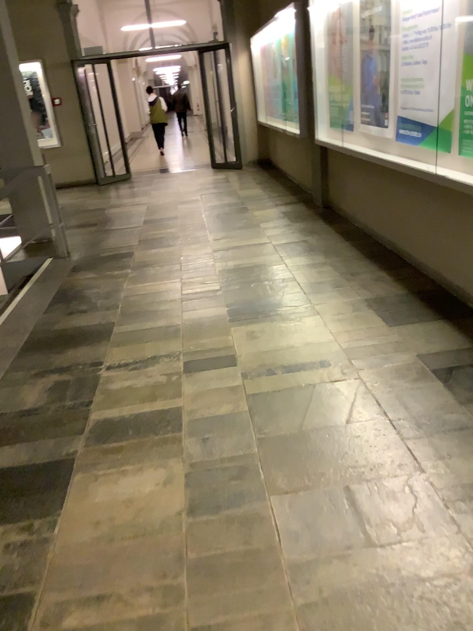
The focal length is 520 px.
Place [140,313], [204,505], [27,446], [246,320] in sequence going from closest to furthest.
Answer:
[204,505] → [27,446] → [246,320] → [140,313]

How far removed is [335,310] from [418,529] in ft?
5.94

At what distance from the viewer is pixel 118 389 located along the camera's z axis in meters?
2.72

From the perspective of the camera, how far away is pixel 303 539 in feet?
5.55

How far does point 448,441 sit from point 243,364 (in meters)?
1.12

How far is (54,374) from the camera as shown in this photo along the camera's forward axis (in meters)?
2.94

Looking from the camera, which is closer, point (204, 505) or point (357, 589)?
point (357, 589)

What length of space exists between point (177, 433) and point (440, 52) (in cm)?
256

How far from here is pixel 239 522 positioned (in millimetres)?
1784

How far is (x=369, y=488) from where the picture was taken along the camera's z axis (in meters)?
1.88

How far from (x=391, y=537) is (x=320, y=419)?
0.69 metres

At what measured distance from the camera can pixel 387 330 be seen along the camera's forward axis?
302cm

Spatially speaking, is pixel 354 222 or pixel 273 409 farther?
pixel 354 222

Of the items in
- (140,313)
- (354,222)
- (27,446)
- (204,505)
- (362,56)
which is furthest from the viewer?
(354,222)

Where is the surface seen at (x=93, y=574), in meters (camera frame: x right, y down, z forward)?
(-0.45, 0.84, 1.65)

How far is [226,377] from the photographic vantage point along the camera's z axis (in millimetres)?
2717

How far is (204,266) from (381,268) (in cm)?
147

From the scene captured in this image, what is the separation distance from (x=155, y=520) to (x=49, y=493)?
49cm

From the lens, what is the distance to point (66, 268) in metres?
4.85

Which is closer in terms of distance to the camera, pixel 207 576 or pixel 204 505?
pixel 207 576

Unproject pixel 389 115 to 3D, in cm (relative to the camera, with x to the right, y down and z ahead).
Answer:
(115, -144, 390)

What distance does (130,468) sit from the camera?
2117 millimetres

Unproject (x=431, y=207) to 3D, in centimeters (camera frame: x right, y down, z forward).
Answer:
(132, -69, 352)
